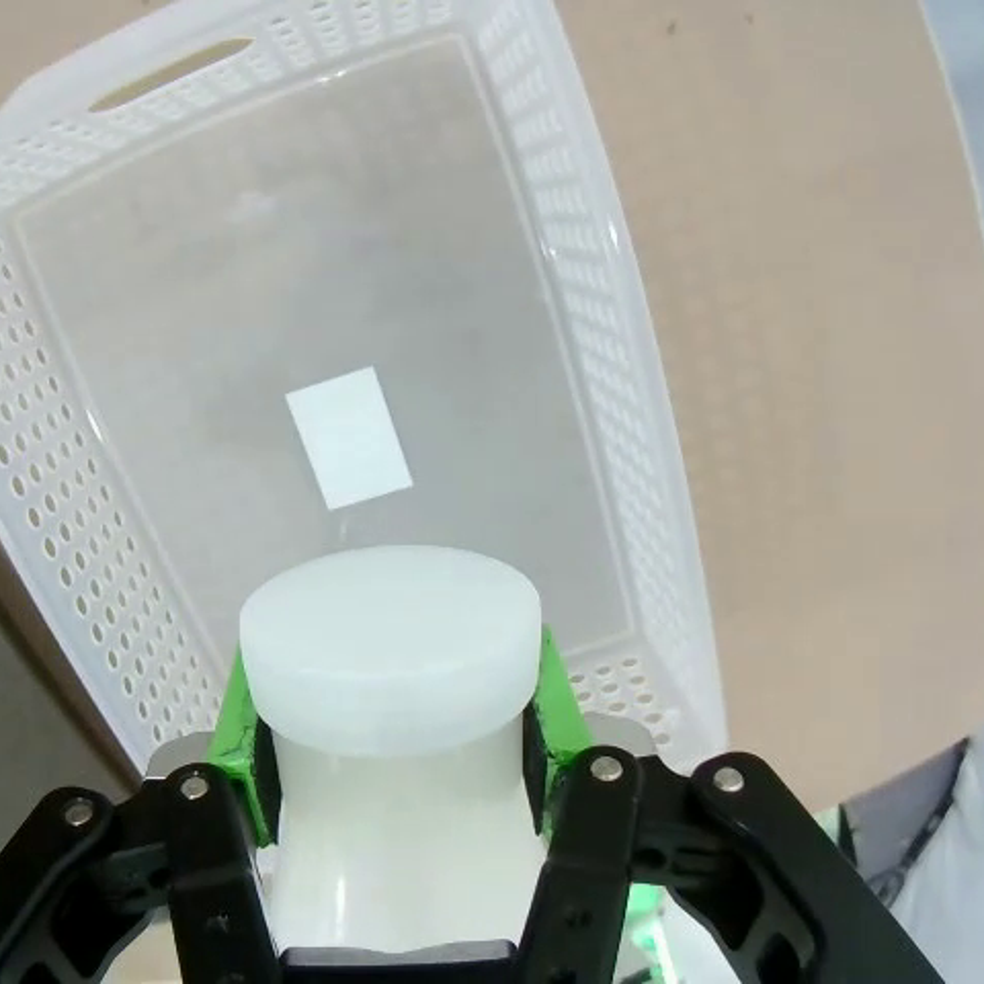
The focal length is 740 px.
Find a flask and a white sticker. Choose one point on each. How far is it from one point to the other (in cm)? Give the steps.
Flask: at (382, 640), depth ≈ 12.1 cm
White sticker: at (349, 439), depth ≈ 28.2 cm
Difference in the image plane ≈ 5.0 cm
Depth difference = 28.2 - 12.1 = 16.1 cm
Total distance = sqrt(difference in the image plane^2 + depth difference^2) = sqrt(5.0^2 + 16.1^2) = 16.9 cm
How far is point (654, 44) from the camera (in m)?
0.223
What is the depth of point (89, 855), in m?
0.091
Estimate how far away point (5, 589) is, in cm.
30.7
